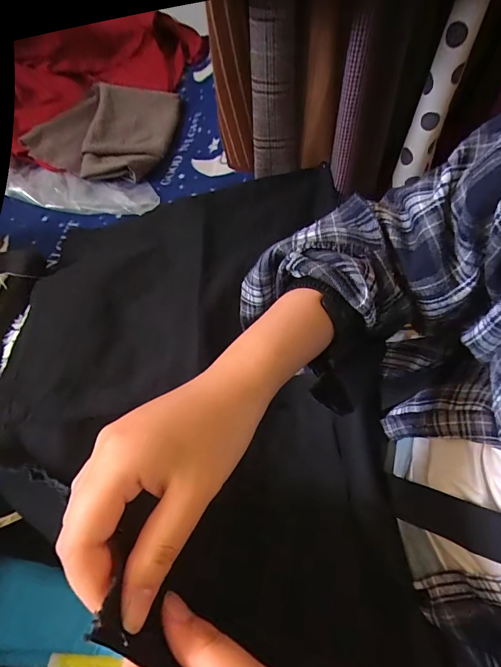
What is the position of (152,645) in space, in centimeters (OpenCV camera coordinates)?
(-4.0, 12.7, 15.0)

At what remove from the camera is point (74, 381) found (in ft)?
1.574

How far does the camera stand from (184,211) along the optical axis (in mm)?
623

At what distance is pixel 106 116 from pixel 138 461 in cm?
80.7

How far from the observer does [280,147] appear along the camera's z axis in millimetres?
568

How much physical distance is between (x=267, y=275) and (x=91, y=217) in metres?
0.504

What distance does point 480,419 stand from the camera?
288mm

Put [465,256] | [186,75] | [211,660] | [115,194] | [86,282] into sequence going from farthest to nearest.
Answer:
1. [186,75]
2. [115,194]
3. [86,282]
4. [465,256]
5. [211,660]

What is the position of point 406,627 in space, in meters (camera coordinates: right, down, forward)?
(0.133, 0.251, 0.314)

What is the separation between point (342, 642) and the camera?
0.322 meters

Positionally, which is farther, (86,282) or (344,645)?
(86,282)

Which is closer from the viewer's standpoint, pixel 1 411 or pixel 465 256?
pixel 465 256

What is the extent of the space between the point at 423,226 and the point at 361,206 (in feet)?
0.142

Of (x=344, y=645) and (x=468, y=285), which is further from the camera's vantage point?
(x=344, y=645)

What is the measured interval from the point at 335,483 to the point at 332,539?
5.3 cm

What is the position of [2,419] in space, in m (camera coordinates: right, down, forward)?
(-0.285, 0.098, 0.423)

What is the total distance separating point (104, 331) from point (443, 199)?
17.78 inches

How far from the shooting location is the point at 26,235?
64.7 cm

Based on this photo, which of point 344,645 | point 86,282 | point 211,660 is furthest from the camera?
point 86,282

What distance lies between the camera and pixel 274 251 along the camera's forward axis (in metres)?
0.272

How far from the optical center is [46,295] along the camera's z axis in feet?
1.736

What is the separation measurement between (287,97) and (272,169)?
12.7cm

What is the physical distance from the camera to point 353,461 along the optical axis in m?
0.359
